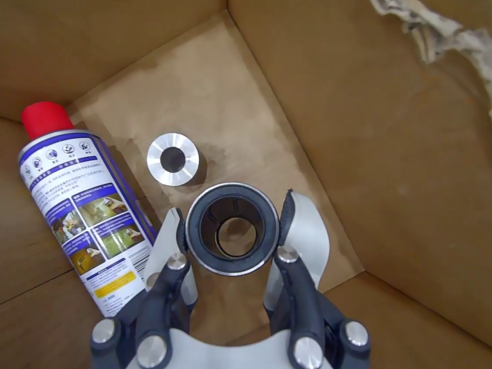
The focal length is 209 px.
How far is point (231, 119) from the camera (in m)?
0.196
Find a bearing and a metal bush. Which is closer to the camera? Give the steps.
Bearing: at (207, 218), depth ≈ 11.9 cm
Metal bush: at (173, 159), depth ≈ 15.5 cm
Compare the depths: 11.9 < 15.5
Closer to the camera: bearing
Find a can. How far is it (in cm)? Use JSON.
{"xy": [85, 218], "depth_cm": 13.9}
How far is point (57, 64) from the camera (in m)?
0.147
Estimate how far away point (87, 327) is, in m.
0.144
